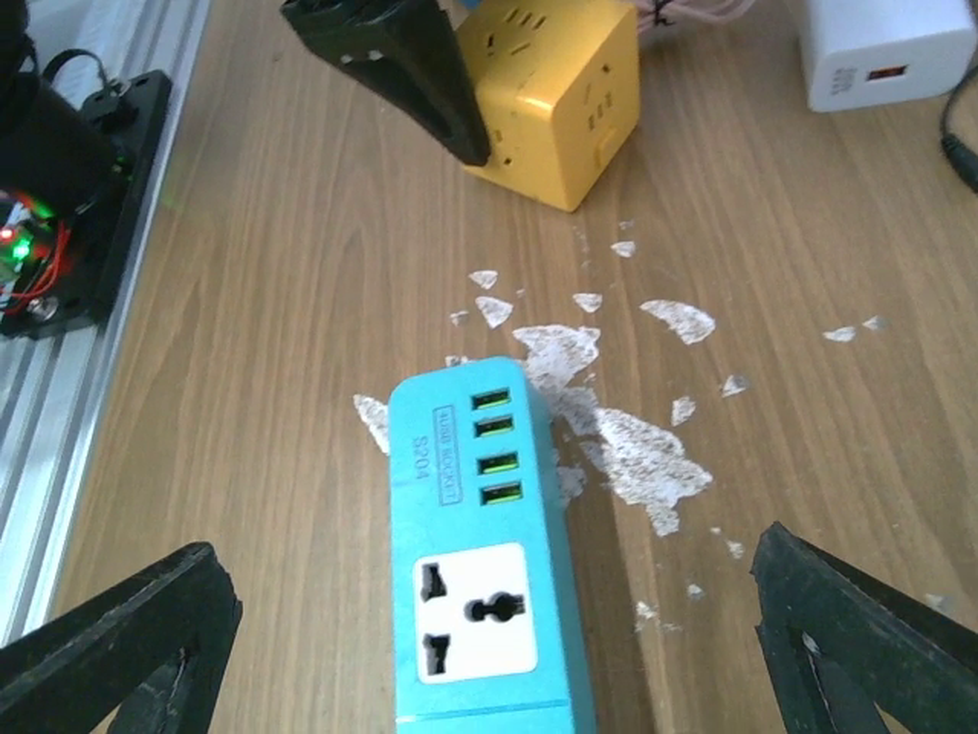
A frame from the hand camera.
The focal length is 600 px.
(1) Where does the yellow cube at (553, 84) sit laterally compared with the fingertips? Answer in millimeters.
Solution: 21 millimeters right
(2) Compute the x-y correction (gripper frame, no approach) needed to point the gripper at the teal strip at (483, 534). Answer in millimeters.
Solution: 3 millimeters left, then 49 millimeters down
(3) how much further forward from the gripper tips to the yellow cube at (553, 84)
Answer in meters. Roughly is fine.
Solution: about 0.16 meters
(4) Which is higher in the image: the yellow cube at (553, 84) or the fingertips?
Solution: the yellow cube at (553, 84)
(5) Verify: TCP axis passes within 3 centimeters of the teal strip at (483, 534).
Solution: nope
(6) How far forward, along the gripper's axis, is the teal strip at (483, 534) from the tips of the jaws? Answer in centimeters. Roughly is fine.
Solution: about 6 centimeters
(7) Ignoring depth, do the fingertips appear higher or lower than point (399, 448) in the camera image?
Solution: lower
